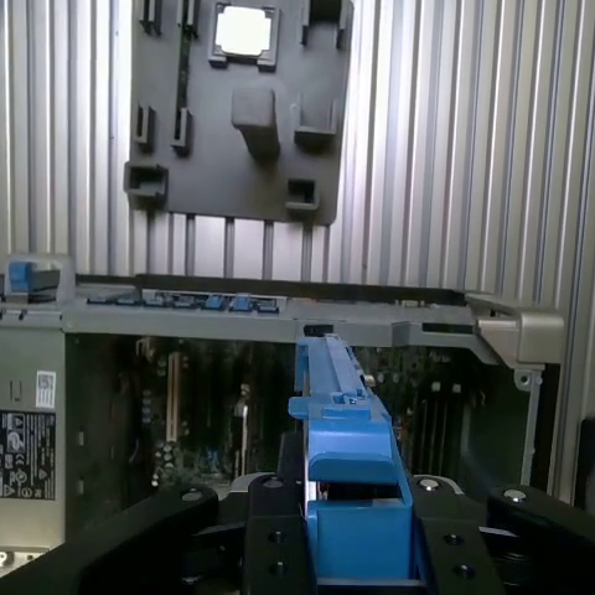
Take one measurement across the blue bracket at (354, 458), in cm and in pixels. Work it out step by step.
True size ≈ 2.2 cm
Opposite edges: (306, 466), (398, 452)
Size in pixels = √((398 - 306)² + (466 - 452)²) = 93 px
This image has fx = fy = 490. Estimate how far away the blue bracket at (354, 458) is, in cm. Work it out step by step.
Depth = focal length · true size / size in pixels = 490 · 2.2 / 93 = 11.6 cm
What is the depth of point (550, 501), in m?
0.112
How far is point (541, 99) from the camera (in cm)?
48.7
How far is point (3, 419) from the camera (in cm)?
34.0
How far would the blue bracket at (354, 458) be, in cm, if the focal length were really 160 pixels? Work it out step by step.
Depth = focal length · true size / size in pixels = 160 · 2.2 / 93 = 3.8 cm
